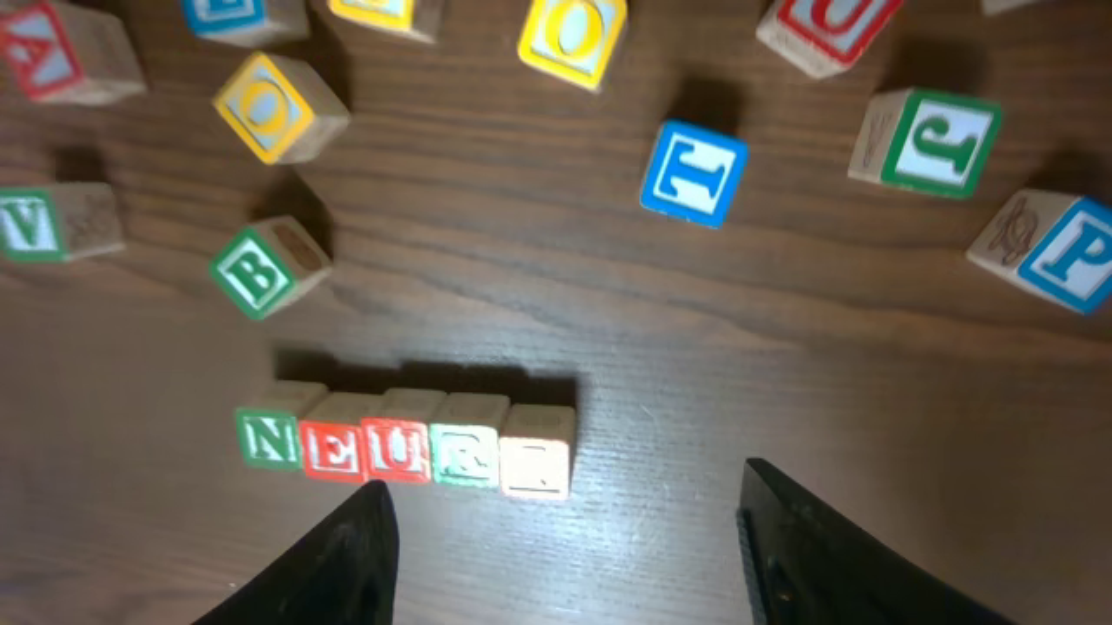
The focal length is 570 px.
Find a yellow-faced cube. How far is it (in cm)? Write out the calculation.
Position in the image: (280, 106)
Edge pixels: (244, 142), (317, 75)
Size in pixels = √((317 − 244)² + (142 − 75)²) = 99 px
Real size ≈ 3.9 cm
Distance = focal length × real size ÷ size in pixels = 570 × 3.9 ÷ 99 = 22.5 cm
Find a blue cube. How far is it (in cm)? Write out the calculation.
Position in the image: (697, 165)
Edge pixels: (680, 218), (708, 130)
Size in pixels = √((708 − 680)² + (218 − 130)²) = 92 px
Real size ≈ 3.1 cm
Distance = focal length × real size ÷ size in pixels = 570 × 3.1 ÷ 92 = 19.2 cm
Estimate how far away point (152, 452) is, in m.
0.30
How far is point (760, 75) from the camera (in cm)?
20.9
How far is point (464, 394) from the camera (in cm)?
26.2
